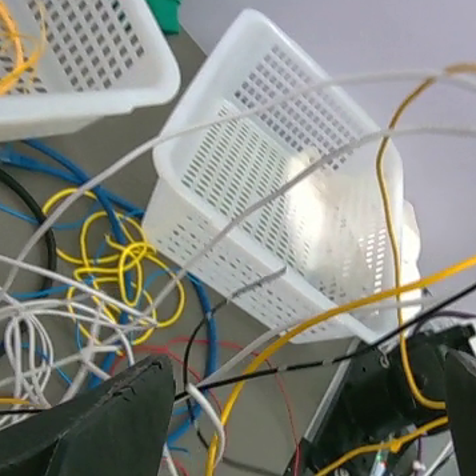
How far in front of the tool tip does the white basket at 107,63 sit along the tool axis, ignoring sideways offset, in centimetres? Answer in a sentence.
Looking down the gripper's axis, the fingertips are behind the white basket at 107,63 by 33.3 centimetres.
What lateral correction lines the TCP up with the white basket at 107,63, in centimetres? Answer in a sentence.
The sideways correction needed to align the end effector with the white basket at 107,63 is 16.3 centimetres to the left.
